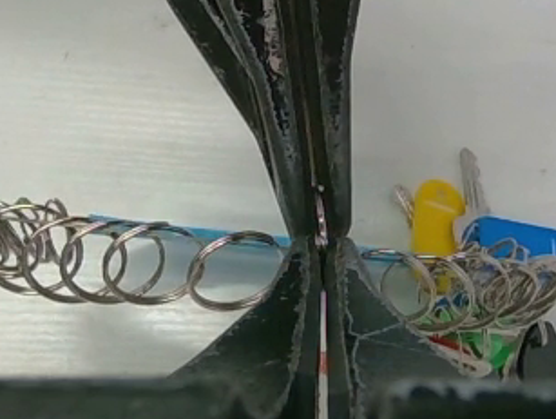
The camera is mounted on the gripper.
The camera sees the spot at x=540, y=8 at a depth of 0.324m.
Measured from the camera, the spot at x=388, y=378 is 0.078m away.
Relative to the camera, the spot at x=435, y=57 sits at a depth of 0.312m.
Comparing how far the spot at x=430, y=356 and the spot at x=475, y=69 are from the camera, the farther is the spot at x=475, y=69.
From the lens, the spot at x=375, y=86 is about 0.306m away.
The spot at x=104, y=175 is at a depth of 0.291m.
